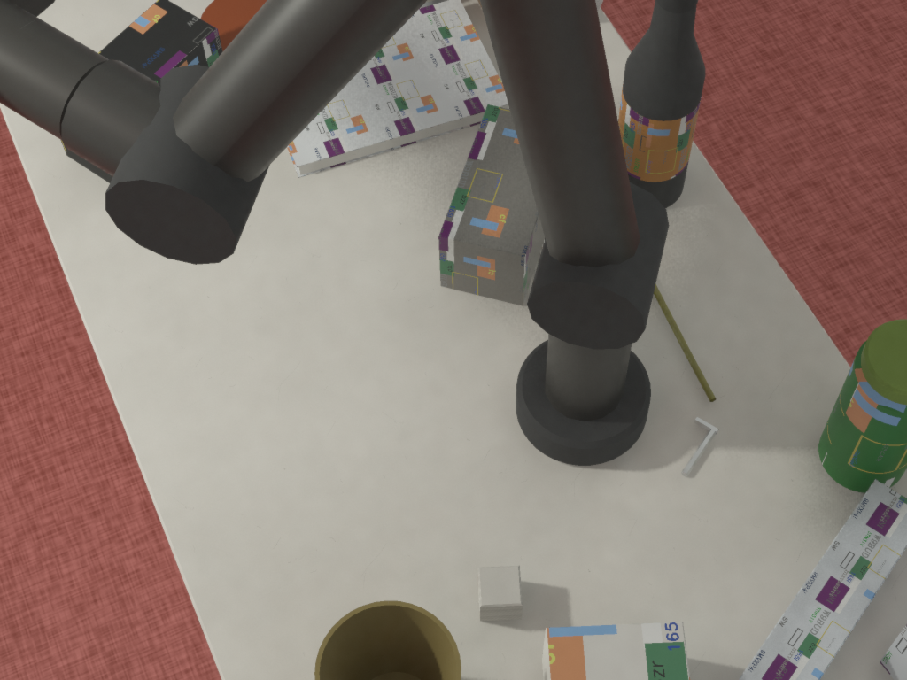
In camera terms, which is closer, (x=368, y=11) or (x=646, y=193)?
(x=368, y=11)

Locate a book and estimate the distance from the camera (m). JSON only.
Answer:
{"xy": [406, 93], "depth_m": 1.247}

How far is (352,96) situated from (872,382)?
0.518 metres

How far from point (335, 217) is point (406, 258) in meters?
0.072

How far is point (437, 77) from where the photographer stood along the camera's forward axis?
49.42 inches

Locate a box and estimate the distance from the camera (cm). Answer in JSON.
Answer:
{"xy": [492, 218], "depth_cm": 111.1}

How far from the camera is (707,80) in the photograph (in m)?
2.092

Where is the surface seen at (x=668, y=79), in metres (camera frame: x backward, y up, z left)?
(-1.068, 0.190, -0.156)

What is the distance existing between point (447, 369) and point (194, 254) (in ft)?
1.127

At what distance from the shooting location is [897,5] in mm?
2159

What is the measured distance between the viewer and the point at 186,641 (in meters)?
1.676

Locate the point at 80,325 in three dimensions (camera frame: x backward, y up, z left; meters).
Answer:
(-1.897, 0.019, 0.483)

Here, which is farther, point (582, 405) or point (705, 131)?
point (705, 131)

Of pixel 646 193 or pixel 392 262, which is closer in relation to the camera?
pixel 646 193

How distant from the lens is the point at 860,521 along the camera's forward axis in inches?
39.92

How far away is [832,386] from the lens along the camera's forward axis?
3.648 feet

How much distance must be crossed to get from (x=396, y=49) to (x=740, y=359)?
0.408 metres

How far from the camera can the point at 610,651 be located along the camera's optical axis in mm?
940

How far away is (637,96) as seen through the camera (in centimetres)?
108.9
